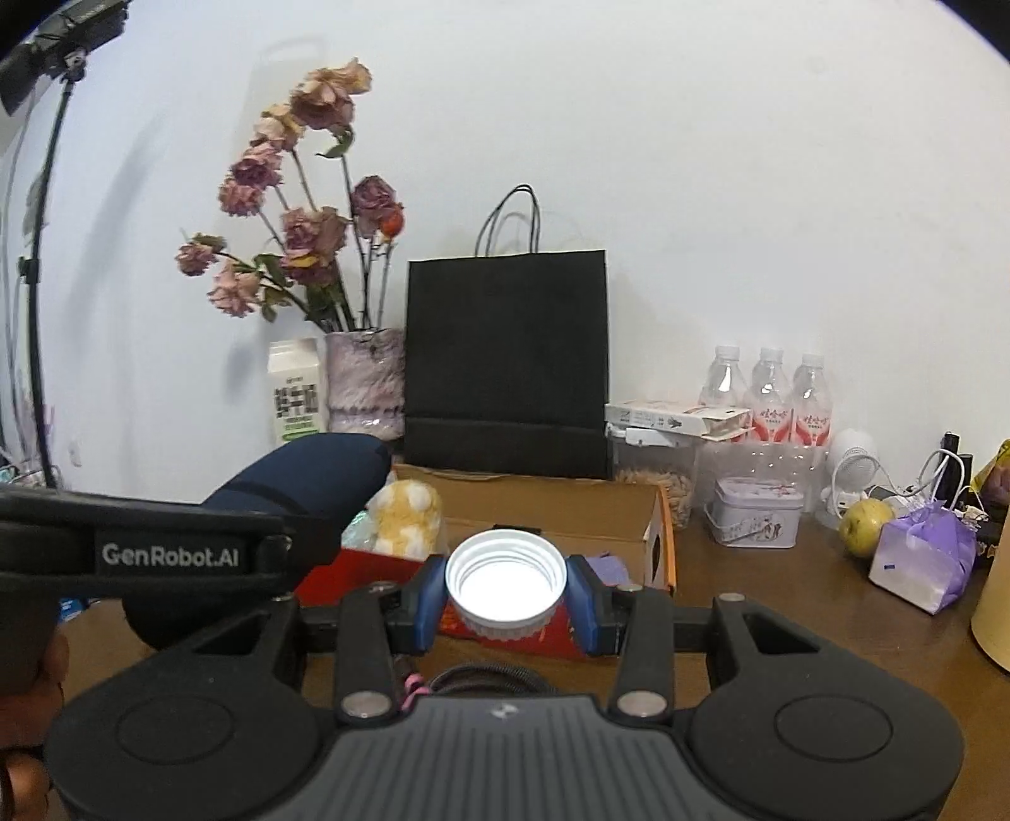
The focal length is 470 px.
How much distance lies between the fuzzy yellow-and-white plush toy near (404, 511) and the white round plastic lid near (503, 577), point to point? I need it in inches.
10.8 inches
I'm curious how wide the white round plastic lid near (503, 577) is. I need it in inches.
1.3 inches
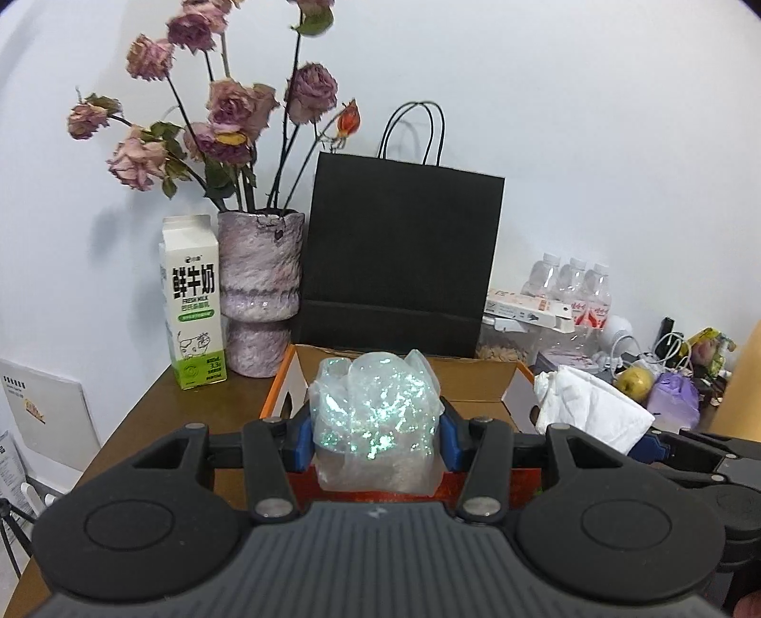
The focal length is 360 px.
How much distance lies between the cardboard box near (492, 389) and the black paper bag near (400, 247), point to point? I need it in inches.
9.6 inches
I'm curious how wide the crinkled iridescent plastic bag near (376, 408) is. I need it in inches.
1.7 inches
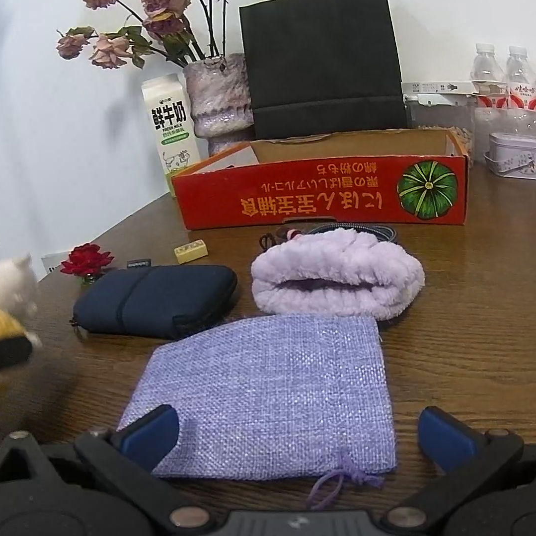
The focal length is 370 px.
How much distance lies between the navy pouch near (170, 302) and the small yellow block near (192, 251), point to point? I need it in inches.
5.0 inches
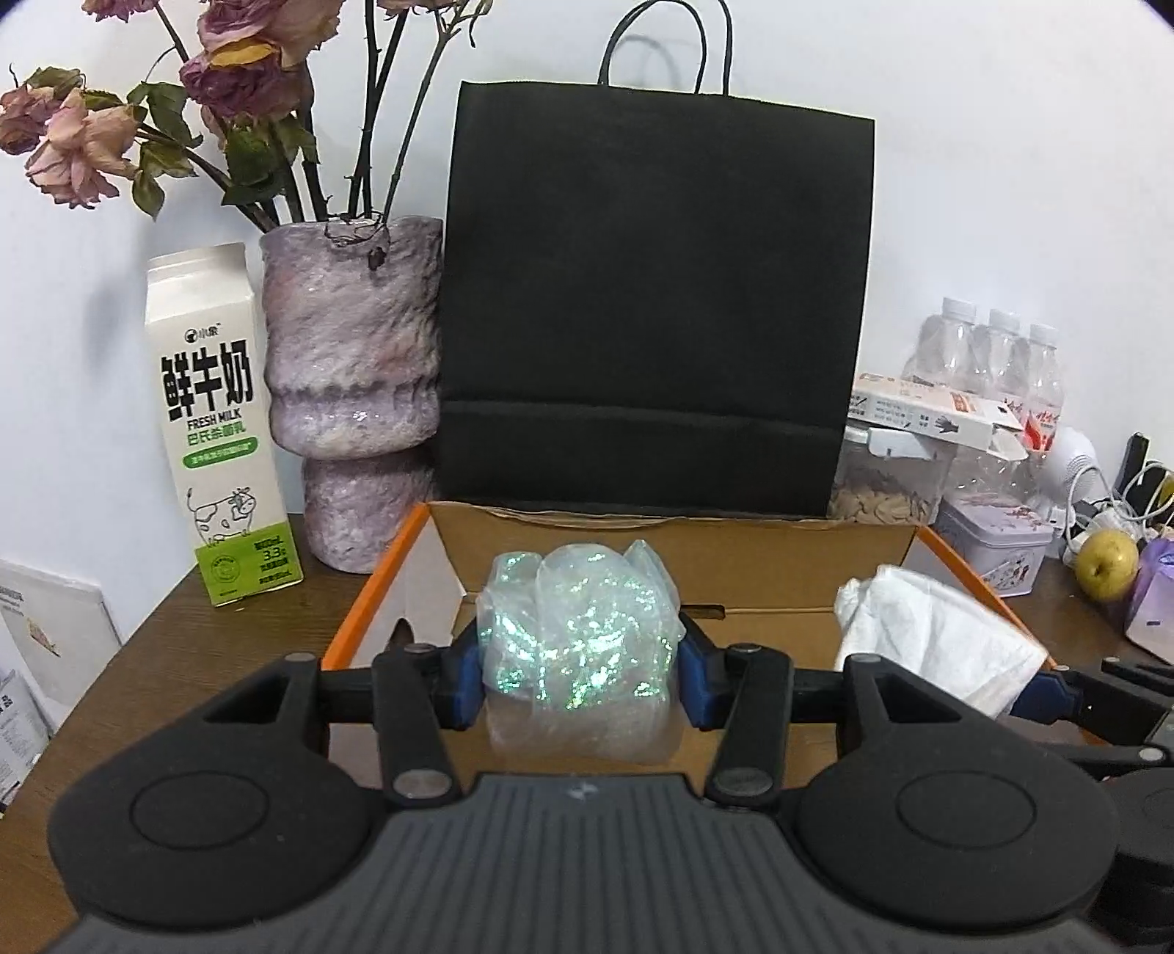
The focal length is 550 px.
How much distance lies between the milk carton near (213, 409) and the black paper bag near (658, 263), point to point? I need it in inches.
10.8 inches
